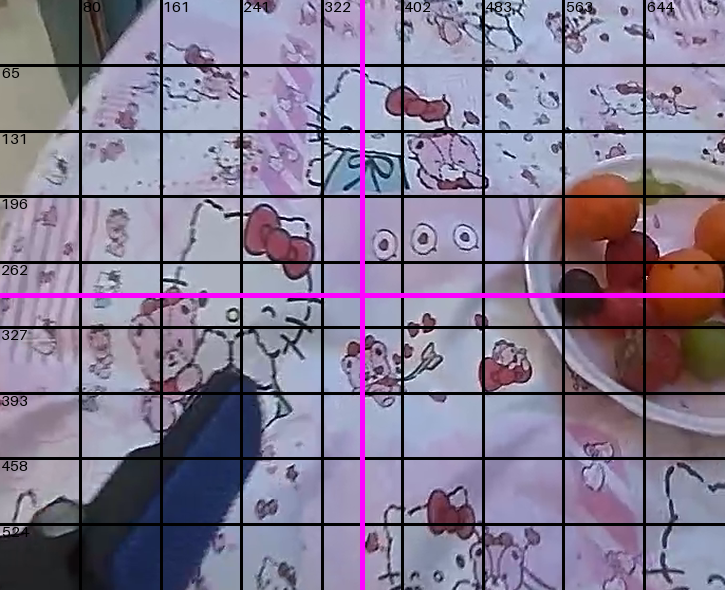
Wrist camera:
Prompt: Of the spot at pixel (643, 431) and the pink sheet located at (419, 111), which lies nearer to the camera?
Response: The spot at pixel (643, 431).

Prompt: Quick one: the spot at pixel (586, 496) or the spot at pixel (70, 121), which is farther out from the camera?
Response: The spot at pixel (70, 121).

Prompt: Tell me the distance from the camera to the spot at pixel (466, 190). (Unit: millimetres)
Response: 374 millimetres.

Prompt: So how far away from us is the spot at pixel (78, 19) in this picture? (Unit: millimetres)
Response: 478 millimetres.

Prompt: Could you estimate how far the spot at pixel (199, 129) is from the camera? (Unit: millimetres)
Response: 396 millimetres.

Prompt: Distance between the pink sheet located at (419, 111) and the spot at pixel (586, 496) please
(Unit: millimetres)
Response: 276 millimetres.

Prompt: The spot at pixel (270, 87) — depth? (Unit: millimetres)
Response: 423 millimetres.

